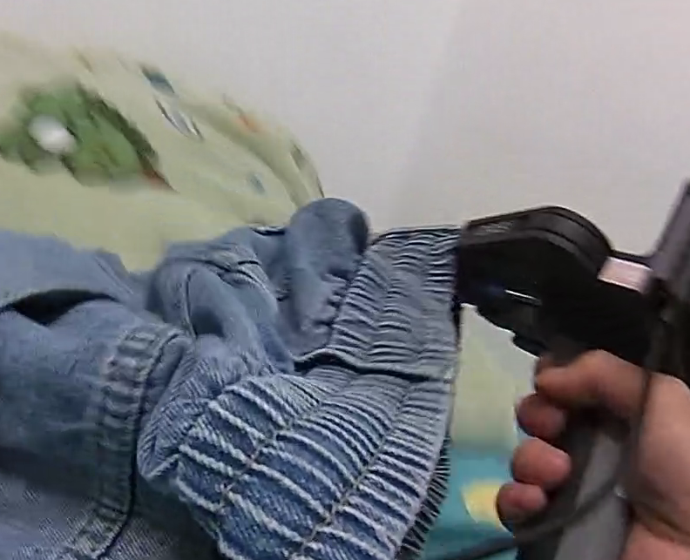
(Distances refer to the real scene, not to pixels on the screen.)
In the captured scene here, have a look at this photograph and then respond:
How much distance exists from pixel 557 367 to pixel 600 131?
2.300 feet

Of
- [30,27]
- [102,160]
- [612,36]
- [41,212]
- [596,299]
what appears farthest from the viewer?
[30,27]

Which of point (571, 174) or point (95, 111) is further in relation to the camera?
point (571, 174)

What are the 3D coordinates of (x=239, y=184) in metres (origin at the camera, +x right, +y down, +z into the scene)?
(-0.131, -0.123, 0.812)

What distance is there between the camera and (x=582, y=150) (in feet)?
2.884

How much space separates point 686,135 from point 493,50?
1.664 ft

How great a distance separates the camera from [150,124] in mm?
747

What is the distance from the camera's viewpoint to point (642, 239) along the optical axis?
0.751 m

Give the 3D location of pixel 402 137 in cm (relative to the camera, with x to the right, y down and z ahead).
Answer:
(12.3, -29.9, 133.0)

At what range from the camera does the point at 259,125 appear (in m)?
1.119

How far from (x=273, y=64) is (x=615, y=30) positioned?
0.631 meters

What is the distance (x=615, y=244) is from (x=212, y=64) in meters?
0.774

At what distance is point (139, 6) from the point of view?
1.074 metres

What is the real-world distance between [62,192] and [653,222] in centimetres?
67.2

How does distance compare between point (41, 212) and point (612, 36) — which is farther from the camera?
point (612, 36)

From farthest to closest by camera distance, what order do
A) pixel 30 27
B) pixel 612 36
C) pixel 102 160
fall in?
pixel 30 27
pixel 612 36
pixel 102 160

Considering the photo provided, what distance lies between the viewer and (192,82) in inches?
45.23

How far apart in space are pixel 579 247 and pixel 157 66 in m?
1.040

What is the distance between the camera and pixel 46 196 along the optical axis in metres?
0.588

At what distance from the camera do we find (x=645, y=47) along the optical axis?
787mm

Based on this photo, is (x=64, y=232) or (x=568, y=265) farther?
(x=64, y=232)

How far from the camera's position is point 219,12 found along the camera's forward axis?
112.9 centimetres

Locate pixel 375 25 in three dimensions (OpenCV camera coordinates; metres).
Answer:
(0.072, -0.513, 1.237)
